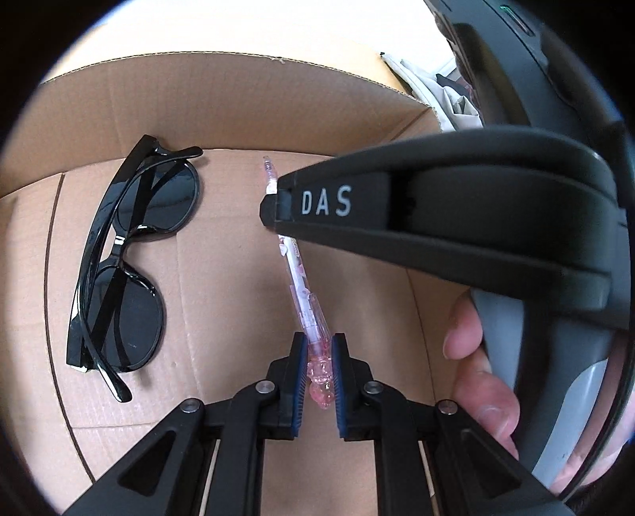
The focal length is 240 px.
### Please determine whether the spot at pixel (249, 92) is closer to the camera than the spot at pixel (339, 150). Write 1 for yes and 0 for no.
1

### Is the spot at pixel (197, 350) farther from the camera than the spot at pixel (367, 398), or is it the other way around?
the spot at pixel (197, 350)

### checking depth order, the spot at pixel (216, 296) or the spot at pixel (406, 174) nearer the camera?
the spot at pixel (406, 174)

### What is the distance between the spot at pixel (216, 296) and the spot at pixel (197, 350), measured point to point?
27 mm

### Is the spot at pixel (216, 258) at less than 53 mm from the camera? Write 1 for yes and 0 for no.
0

